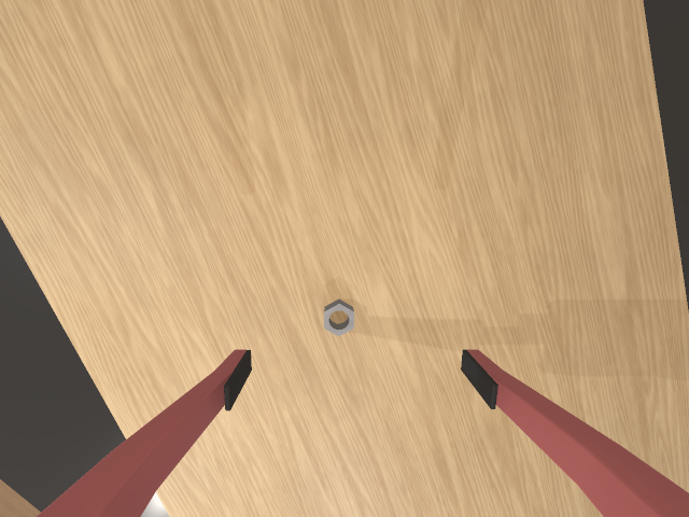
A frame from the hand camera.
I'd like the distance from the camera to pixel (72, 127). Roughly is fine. ~0.17 metres
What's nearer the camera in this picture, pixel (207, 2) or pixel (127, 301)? pixel (207, 2)
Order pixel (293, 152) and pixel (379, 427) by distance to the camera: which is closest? pixel (293, 152)
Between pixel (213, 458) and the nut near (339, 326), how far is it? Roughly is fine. ~0.14 metres
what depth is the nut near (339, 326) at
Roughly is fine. ~0.19 metres
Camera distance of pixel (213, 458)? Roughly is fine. ~0.20 metres
